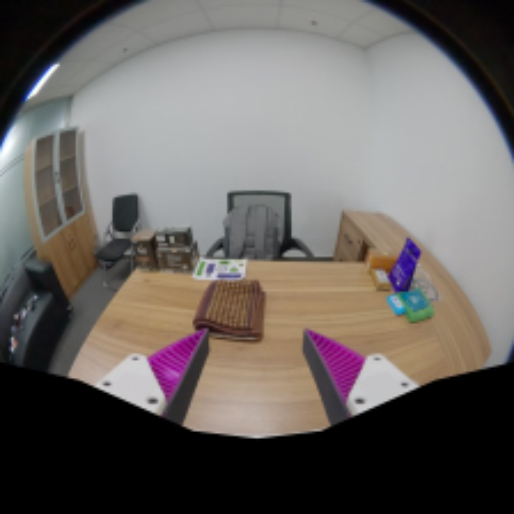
width of the brown waffle-textured towel? Tell me briefly.

The span of the brown waffle-textured towel from edge to edge is 7.0 in.

